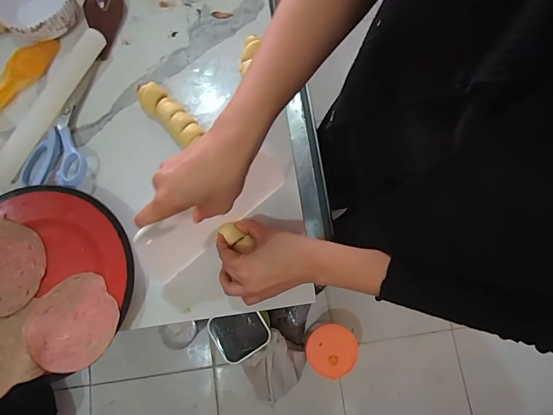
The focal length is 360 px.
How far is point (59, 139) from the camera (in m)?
0.44
